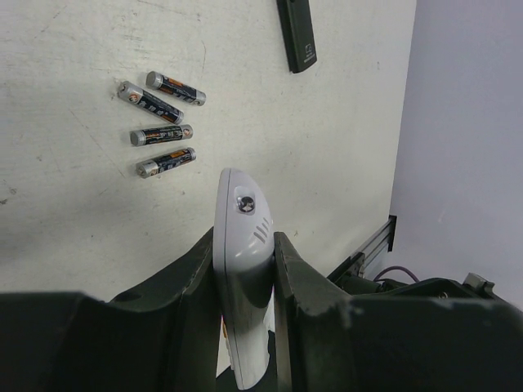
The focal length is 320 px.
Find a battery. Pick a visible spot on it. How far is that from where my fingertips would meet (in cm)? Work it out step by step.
Where the fingertips would meet: pixel (249, 236), depth: about 14.9 cm
Battery: pixel (158, 82), depth: about 19.1 cm
Forward = object depth - fingertip depth = 19.1 - 14.9 = 4.2 cm
Right of the fingertips: about -5.5 cm
Down from the fingertips: about -8.8 cm
Distance = sqrt(forward^2 + right^2 + down^2) = sqrt(4.2^2 + (-5.5)^2 + (-8.8)^2) = 11.2 cm
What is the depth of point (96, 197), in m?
0.183
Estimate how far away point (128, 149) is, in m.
0.194
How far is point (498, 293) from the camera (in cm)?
66.6
